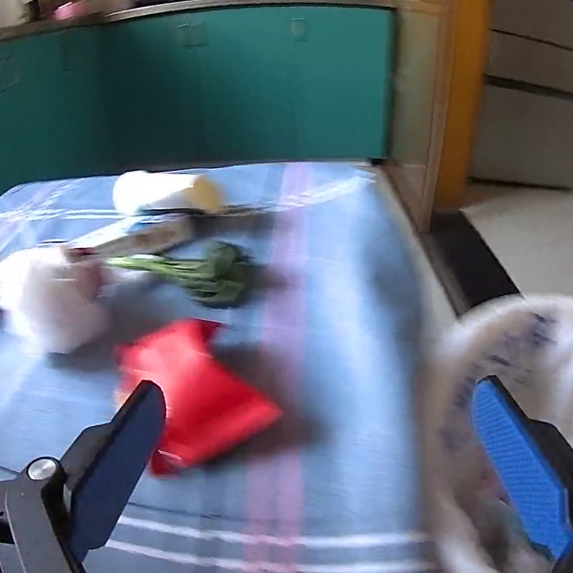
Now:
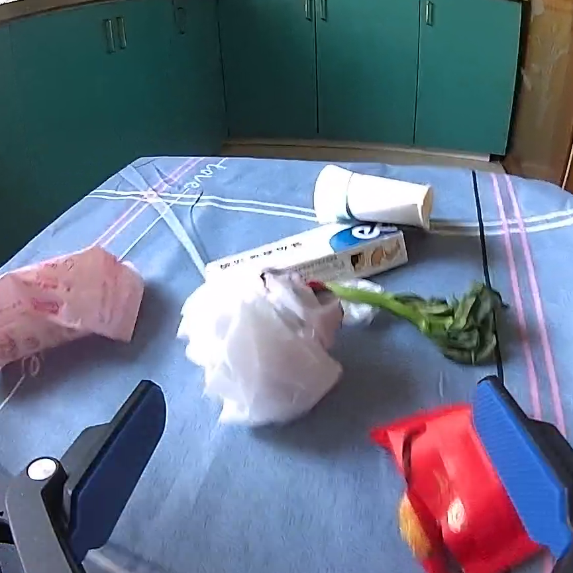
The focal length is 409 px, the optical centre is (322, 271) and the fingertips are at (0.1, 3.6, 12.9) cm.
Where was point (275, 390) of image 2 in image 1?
[50, 324]
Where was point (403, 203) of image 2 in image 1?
[177, 190]
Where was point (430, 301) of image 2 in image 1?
[188, 261]
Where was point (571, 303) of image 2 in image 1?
[328, 255]
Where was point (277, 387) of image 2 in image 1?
[51, 322]
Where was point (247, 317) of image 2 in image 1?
[31, 276]
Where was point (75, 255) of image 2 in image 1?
out of view
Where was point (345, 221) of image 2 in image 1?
[145, 213]
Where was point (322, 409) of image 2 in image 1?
[98, 347]
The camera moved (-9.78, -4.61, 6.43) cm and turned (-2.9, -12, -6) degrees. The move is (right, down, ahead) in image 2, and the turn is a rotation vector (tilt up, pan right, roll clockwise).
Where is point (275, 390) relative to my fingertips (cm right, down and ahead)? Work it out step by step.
Same point in image 1: (50, 324)
Lens distortion: too large to triangulate
Estimated depth ~ 16.7 cm
Right of the camera ~ -2.0 cm
Down from the camera ~ 5.0 cm
From the fingertips = (right, down, depth) - fingertips = (-2.0, 5.0, 16.7) - (0.1, 3.6, 12.9) = (-2.1, 1.4, 3.8) cm
Is that point where the fingertips would close? no
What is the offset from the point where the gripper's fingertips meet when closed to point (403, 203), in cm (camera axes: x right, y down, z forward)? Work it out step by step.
Same point in image 1: (177, 190)
Lens distortion: too large to triangulate
Estimated depth ~ 26.5 cm
Right of the camera ~ 5.4 cm
Down from the camera ~ -4.5 cm
From the fingertips = (right, down, depth) - fingertips = (5.4, -4.5, 26.5) - (0.1, 3.6, 12.9) = (5.3, -8.1, 13.6) cm
Is that point where the fingertips would close? no
